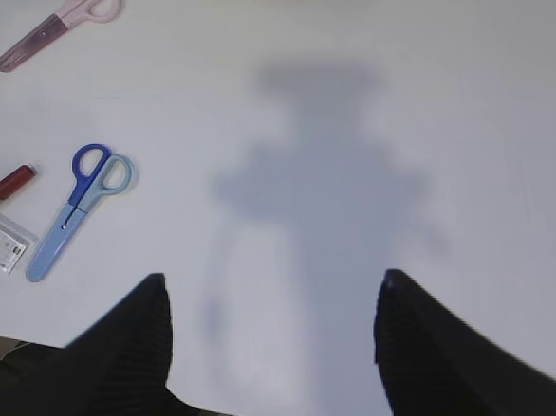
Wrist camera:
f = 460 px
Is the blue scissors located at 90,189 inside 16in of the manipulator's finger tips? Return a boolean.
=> true
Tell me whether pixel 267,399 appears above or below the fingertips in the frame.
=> below
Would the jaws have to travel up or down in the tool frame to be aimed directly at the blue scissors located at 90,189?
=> down
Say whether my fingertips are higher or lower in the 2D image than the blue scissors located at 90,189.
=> lower
